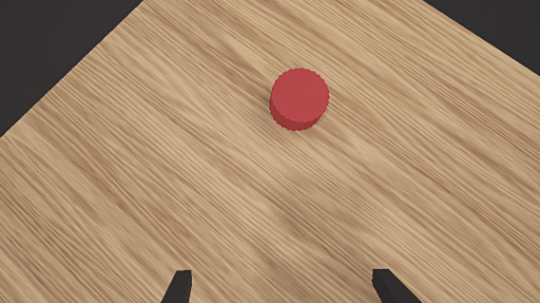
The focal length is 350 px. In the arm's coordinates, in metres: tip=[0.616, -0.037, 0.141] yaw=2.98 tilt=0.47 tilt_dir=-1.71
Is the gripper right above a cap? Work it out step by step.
Cap: at (298, 99)
Going straight down, the gripper lands at: (258, 245)
Gap right in the picture: about 0.038 m
Gap up in the picture: about 0.124 m
Picture right, in the arm's axes = (cos(yaw), sin(yaw)) = (cos(2.98), sin(2.98)) = (-0.987, 0.161)
Picture up, in the arm's axes = (-sin(yaw), cos(yaw)) = (-0.161, -0.987)
Move = gap right * picture right + gap up * picture up = 0.038 * (-0.987, 0.161) + 0.124 * (-0.161, -0.987) = (-0.057, -0.116) m
Target = tip + move = (0.616, -0.037) + (-0.057, -0.116) = (0.559, -0.153) m
Length of the move = sqrt((-0.057)^2 + (-0.116)^2) = 0.129 m
Lined up (within 0.02 m)? 0.129 >= 0.02, so no
